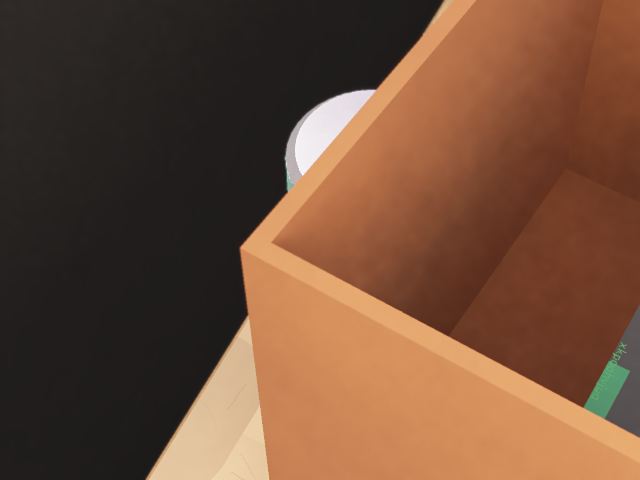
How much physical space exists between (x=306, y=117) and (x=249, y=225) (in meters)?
1.066

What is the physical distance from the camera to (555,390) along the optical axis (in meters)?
0.547

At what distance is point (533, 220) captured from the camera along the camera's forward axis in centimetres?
60.5

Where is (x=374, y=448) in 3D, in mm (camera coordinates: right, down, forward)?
(17, 65, 371)

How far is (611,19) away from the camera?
0.537 metres

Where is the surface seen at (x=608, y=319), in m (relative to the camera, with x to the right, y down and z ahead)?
(0.137, 0.038, 0.569)

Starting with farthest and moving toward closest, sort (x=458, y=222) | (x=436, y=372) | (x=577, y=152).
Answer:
1. (x=577, y=152)
2. (x=458, y=222)
3. (x=436, y=372)

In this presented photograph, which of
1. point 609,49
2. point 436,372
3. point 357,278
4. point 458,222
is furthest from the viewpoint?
point 609,49

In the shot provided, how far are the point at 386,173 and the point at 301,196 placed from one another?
55mm

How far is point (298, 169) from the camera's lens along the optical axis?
19.26 inches

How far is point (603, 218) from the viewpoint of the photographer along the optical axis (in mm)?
605

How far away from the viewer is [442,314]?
0.536m

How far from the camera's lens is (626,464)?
0.959ft

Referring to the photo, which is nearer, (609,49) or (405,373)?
(405,373)

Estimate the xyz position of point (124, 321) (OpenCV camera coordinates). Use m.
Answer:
(-0.214, 0.089, 1.311)

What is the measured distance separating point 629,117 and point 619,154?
0.027m

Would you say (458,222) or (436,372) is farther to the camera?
(458,222)

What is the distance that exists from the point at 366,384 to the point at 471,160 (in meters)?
0.149

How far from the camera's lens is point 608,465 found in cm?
29.8

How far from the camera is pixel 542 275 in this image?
58.5 cm

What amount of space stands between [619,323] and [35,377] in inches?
28.94

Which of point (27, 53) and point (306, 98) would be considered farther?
point (306, 98)

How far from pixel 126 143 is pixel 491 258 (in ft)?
2.179
